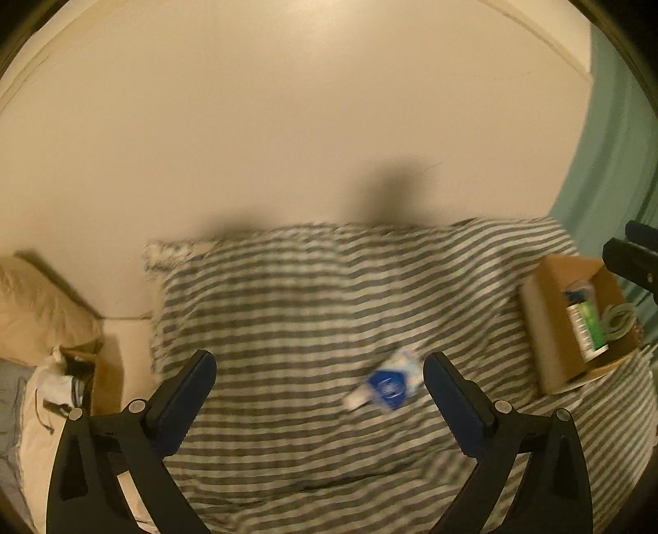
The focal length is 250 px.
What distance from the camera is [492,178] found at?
0.368 metres

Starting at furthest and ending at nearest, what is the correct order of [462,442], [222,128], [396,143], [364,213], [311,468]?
[364,213]
[396,143]
[222,128]
[311,468]
[462,442]

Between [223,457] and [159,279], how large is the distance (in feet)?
0.958

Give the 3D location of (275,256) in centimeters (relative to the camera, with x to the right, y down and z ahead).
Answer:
(-6.1, -2.9, 32.3)

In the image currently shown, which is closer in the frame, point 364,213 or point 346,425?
point 346,425

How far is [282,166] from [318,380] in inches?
11.02

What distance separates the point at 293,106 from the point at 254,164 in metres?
0.093

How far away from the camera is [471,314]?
34.2 centimetres

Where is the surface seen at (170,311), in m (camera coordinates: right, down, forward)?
(-0.213, 0.045, 0.309)

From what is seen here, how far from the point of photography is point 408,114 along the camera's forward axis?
0.906 feet

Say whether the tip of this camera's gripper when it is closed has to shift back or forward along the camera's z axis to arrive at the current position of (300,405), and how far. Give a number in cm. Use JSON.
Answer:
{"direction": "forward", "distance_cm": 14.3}

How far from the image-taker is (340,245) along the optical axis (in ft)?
1.205

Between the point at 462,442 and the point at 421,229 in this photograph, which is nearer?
the point at 462,442

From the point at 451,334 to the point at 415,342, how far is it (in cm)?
6.1

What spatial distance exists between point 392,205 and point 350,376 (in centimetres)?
27.2

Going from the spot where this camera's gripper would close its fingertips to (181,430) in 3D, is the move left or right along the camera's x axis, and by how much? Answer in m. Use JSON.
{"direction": "left", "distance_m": 0.048}

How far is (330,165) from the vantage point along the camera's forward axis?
32.6 centimetres

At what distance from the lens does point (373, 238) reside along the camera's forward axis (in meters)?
0.364

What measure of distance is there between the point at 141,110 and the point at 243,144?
0.153 m

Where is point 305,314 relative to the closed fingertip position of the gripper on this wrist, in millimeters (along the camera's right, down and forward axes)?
(-20, 7, 174)

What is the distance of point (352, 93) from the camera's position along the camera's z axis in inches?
9.79

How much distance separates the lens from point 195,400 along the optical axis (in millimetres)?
80

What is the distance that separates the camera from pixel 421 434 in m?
0.245

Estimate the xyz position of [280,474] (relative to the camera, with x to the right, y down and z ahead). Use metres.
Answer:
(-0.047, 0.216, 0.217)

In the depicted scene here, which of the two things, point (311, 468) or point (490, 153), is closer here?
point (311, 468)

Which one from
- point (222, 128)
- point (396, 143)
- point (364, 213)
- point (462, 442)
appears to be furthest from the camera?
point (364, 213)

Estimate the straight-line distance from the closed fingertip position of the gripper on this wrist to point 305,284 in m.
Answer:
0.190
